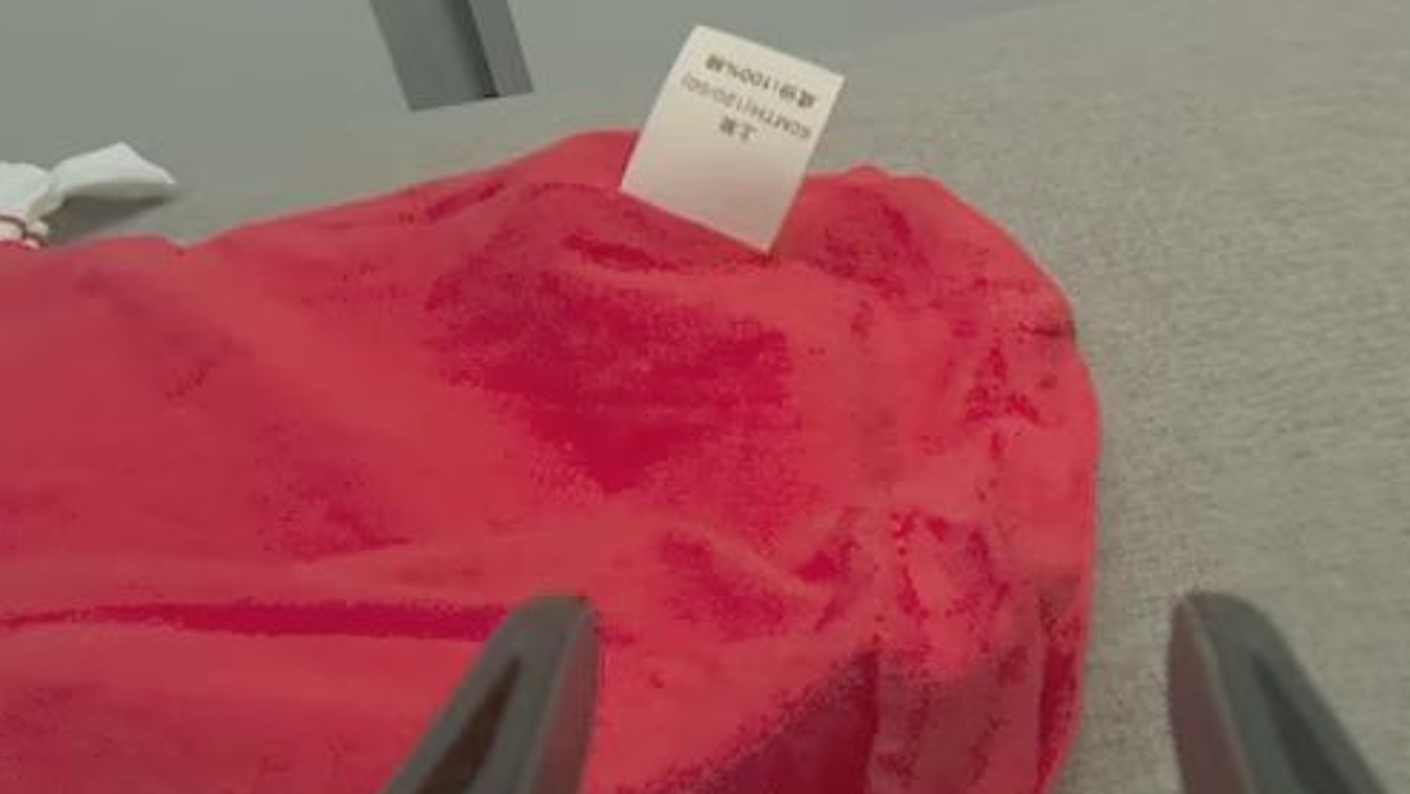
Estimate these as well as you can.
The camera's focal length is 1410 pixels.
How far does the label @ column 743, row 107 lie from the point of view of this shot?
a. 59.0 centimetres
b. 13.2 centimetres
c. 35.9 centimetres
d. 21.8 centimetres
-> d. 21.8 centimetres
What's the actual width across the label @ column 743, row 107?
-> 2.5 centimetres
